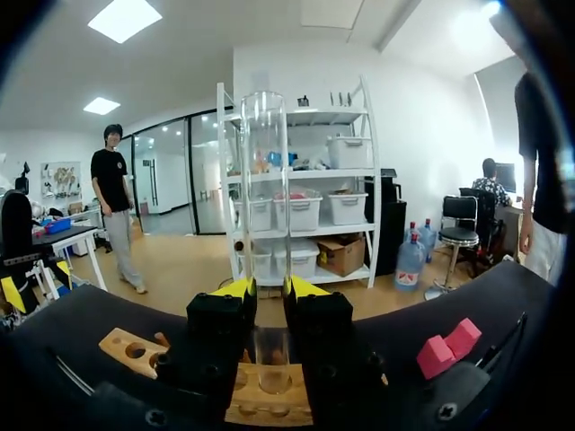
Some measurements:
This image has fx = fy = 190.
i need the depth for the spot at pixel (311, 271)
Measure in m.
1.42

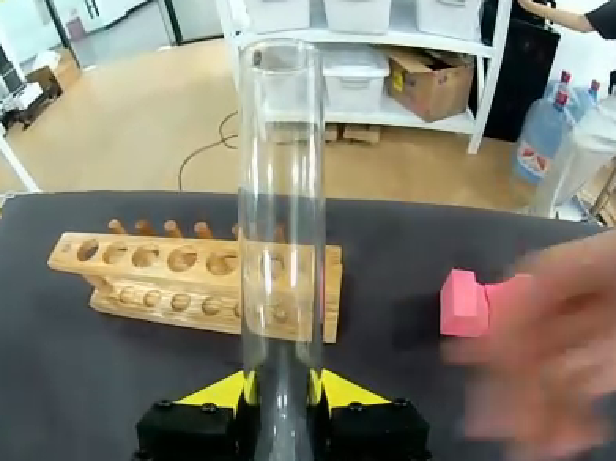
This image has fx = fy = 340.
i need the depth for the test tube @ (282, 202)
Measure in m.
0.09

